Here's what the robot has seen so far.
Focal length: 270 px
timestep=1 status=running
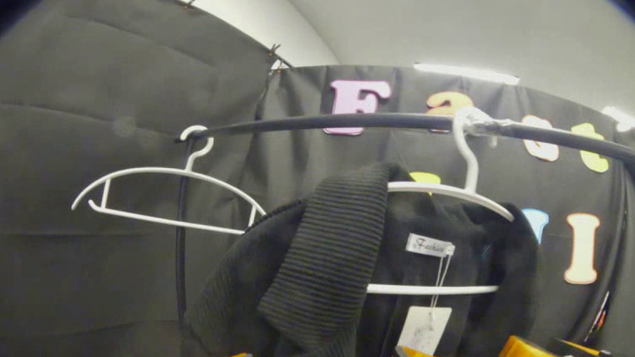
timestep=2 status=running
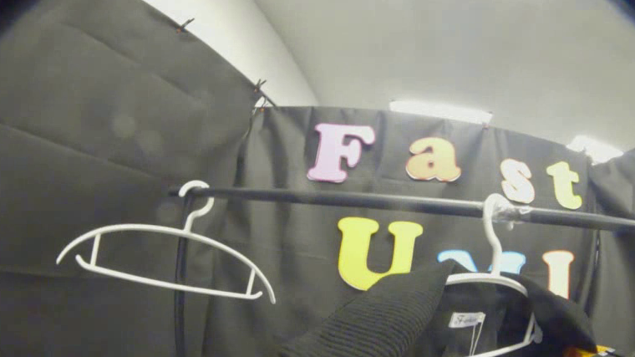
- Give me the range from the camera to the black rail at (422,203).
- 282 millimeters.
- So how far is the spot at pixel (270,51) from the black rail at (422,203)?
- 2272 millimeters.
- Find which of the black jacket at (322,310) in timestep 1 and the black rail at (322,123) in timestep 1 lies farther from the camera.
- The black rail.
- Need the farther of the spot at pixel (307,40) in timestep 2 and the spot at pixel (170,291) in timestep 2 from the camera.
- The spot at pixel (307,40) in timestep 2.
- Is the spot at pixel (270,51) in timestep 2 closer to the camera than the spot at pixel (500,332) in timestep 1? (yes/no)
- No.
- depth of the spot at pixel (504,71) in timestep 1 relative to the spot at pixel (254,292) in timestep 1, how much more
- 2080 millimeters.
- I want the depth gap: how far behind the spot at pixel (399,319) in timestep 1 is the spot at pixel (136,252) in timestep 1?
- 495 millimeters.
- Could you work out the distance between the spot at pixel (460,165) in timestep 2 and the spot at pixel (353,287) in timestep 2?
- 768 millimeters.
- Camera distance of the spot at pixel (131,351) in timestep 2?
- 517 millimeters.
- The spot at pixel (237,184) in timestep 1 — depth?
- 1131 millimeters.
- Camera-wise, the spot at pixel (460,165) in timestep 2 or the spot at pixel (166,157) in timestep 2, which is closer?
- The spot at pixel (166,157) in timestep 2.
